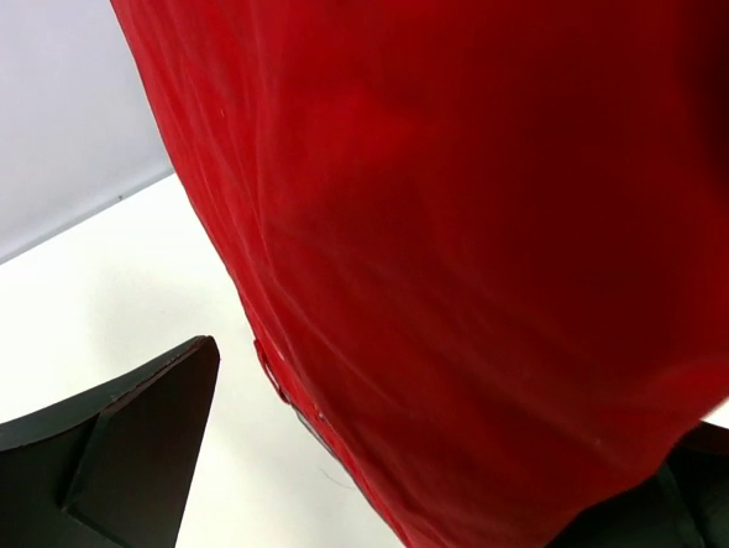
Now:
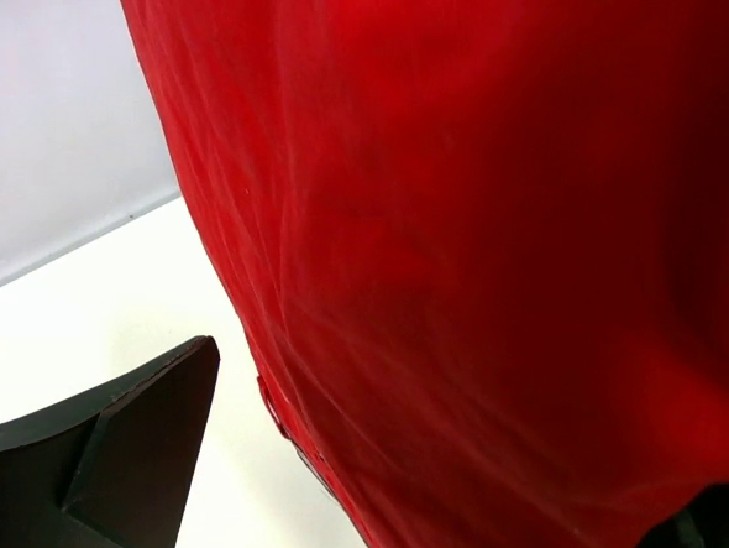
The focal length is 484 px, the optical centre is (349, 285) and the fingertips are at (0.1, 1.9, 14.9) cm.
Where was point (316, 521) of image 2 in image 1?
[319, 498]
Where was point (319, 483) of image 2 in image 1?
[320, 446]
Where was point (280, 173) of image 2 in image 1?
[251, 72]
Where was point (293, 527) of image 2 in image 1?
[295, 505]
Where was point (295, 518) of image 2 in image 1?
[297, 497]
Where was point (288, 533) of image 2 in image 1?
[290, 512]
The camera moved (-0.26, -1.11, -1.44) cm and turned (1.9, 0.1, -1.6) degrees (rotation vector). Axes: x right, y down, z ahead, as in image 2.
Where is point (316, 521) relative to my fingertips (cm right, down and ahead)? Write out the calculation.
Same point in image 1: (319, 498)
Lens distortion: small
Corrected for the turn = (319, 498) rotated by (-1.9, -0.1, 1.6) degrees = (311, 517)
Disparity in x = 311 − 316 = -5 px, too small to triangulate
Depth ≈ 35.5 cm
Right of the camera = (x − centre x) × depth ÷ focal length = (316 − 349) × 35.5 ÷ 484 = -2.4 cm
Down from the camera = (y − centre y) × depth ÷ focal length = (521 − 285) × 35.5 ÷ 484 = 17.3 cm
Offset = (right, down, depth) − fingertips = (-2.4, 17.3, 35.5) − (0.1, 1.9, 14.9) = (-2.5, 15.4, 20.6) cm
Between the fingers? no
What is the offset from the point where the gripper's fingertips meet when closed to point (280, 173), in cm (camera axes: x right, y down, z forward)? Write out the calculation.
Same point in image 1: (251, 72)
Lens distortion: small
Corrected for the turn = (251, 72) rotated by (-1.9, -0.1, 1.6) degrees = (257, 88)
Disparity in y = 88 − 173 = -85 px
Pixels from centre = 88 − 285 = -197 px
Depth = (focal length × move down − pixels from centre × move ahead) ÷ disparity = (484 × (-1.11) − (-197) × (-1.44)) ÷ (-85) = (-537.24 − 283.68) ÷ (-85) = -820.92 ÷ (-85) = 9.7 cm
Right of the camera = (x − centre x) × depth ÷ focal length = (280 − 349) × 9.7 ÷ 484 = -1.4 cm
Down from the camera = (y − centre y) × depth ÷ focal length = (173 − 285) × 9.7 ÷ 484 = -2.2 cm
Offset = (right, down, depth) − fingertips = (-1.4, -2.2, 9.7) − (0.1, 1.9, 14.9) = (-1.5, -4.1, -5.2) cm
Between the fingers? no
